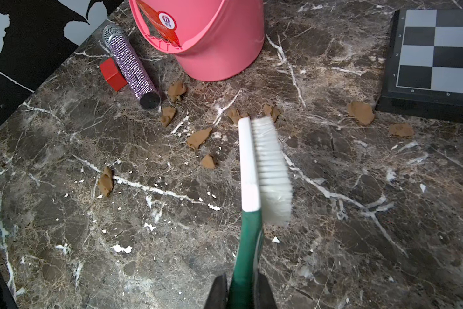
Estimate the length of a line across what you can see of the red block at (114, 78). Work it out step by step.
Actual size ≈ 6.2 cm
Opposite edges: (104, 61), (120, 88)
Size in pixels = √((120 − 104)² + (88 − 61)²) = 31 px
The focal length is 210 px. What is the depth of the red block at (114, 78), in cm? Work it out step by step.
Distance from the camera = focal length × actual size ÷ size in pixels = 210 × 6.2 ÷ 31 = 42.0 cm
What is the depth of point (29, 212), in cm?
35.3
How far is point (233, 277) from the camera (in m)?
0.088
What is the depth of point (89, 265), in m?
0.287
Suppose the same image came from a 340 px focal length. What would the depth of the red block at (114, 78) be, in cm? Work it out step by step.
Distance from the camera = focal length × actual size ÷ size in pixels = 340 × 6.2 ÷ 31 = 68.0 cm
